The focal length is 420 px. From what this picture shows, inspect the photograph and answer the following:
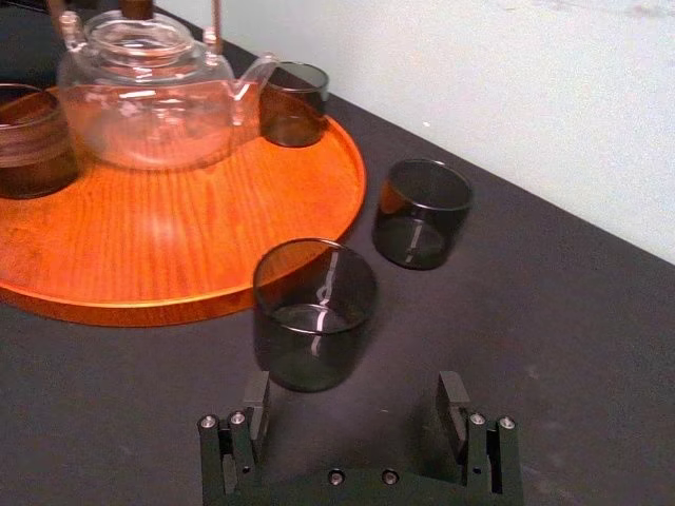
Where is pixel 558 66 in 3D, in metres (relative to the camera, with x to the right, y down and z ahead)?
(0.193, -0.170, 0.364)

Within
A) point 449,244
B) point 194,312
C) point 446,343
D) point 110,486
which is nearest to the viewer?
point 110,486

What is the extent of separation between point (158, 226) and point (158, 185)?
0.05m

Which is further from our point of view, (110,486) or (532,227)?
(532,227)

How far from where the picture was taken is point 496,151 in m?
0.44

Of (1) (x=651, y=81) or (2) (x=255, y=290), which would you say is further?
(1) (x=651, y=81)

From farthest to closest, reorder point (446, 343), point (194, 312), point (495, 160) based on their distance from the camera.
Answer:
point (495, 160) > point (446, 343) > point (194, 312)

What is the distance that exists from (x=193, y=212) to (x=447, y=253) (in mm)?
197

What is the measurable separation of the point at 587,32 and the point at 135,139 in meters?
0.38

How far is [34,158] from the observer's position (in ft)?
0.94

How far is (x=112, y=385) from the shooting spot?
0.21 m

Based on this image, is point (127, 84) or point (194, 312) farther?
point (127, 84)

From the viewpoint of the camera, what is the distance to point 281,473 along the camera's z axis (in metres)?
0.20

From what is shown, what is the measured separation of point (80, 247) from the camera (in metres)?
0.28

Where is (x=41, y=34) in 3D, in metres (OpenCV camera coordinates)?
(-0.395, -0.299, 0.546)

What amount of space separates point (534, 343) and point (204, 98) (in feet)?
1.02

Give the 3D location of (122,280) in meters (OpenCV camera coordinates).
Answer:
(-0.139, 0.014, 0.264)

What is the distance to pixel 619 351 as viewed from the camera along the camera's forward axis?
0.925 ft

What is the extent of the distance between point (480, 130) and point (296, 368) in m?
0.34

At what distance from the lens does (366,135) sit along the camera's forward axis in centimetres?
46.5

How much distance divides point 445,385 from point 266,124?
1.055 ft

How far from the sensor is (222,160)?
37.8 centimetres

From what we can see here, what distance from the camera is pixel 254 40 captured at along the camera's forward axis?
1.964 feet
